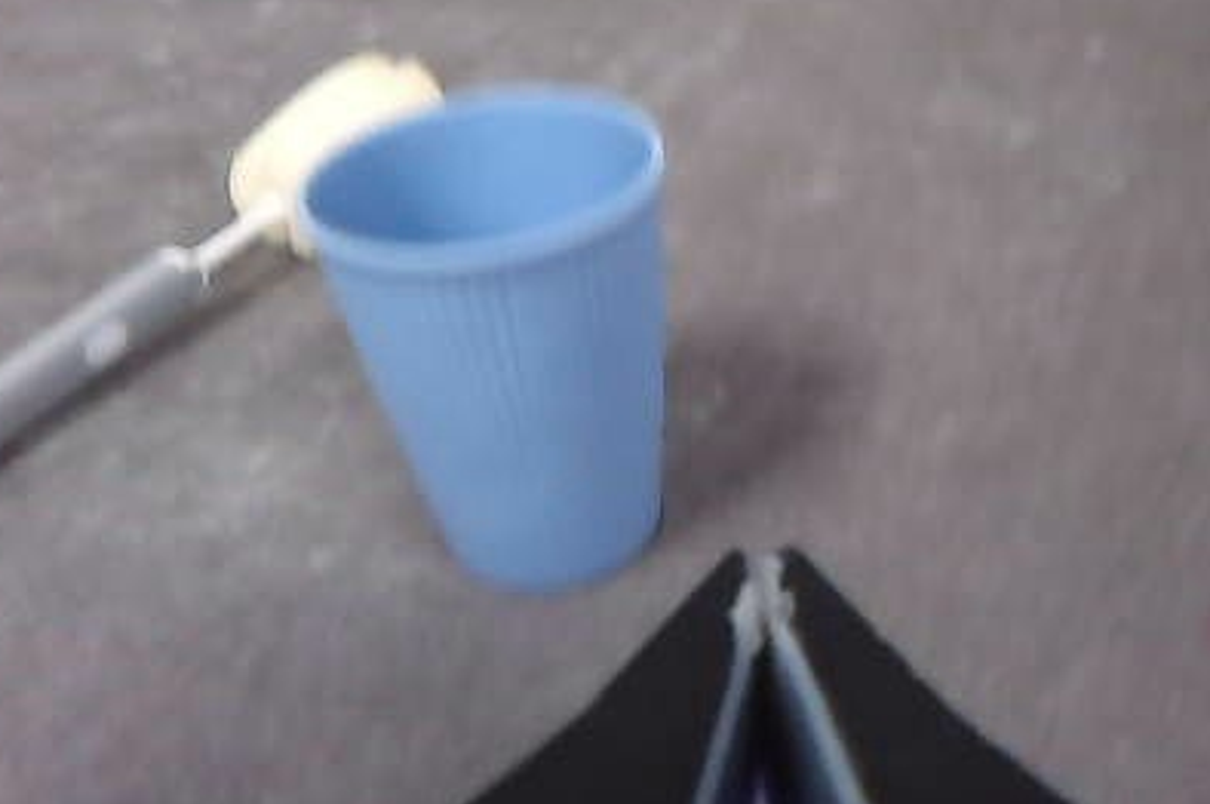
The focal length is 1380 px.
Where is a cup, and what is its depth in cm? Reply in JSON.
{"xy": [532, 397], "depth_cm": 30.7}
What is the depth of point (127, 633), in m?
0.34
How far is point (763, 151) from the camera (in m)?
0.54
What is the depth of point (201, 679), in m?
0.33
